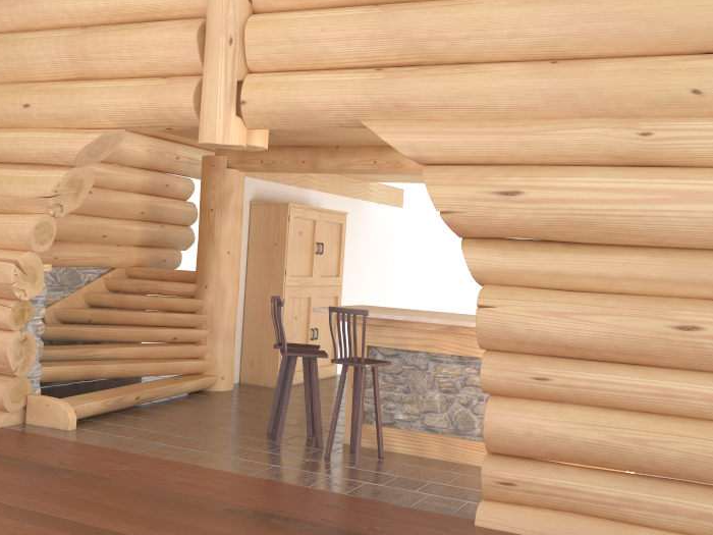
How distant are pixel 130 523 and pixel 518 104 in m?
3.77

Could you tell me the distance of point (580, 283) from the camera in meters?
6.15

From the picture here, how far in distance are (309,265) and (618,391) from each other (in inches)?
270

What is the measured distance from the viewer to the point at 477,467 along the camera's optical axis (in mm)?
7973

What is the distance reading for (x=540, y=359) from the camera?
6203mm

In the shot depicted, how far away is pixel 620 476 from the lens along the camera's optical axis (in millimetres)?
5996

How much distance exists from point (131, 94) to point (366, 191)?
8081 millimetres

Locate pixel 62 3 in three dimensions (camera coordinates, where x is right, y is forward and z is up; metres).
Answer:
(-2.64, 7.95, 2.37)

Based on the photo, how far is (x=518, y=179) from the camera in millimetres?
6181

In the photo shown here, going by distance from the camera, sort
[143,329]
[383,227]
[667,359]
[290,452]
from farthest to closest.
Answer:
[383,227], [143,329], [290,452], [667,359]

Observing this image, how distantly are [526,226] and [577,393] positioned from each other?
1.15m

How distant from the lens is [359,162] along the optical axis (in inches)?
408

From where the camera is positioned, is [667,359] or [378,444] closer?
[667,359]

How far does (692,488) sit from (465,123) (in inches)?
110

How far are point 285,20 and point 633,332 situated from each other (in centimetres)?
345

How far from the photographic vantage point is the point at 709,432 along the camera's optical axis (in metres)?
5.73

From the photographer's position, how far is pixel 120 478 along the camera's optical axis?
21.9 ft

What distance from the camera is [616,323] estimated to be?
5909 millimetres

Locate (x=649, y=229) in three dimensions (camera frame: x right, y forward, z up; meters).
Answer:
(1.85, 5.86, 0.24)

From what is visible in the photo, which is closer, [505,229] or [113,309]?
[505,229]

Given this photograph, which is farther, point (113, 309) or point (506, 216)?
point (113, 309)

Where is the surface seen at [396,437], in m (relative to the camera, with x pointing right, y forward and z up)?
(0.36, 8.33, -1.56)

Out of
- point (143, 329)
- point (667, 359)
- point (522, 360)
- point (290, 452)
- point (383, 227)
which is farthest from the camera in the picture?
point (383, 227)
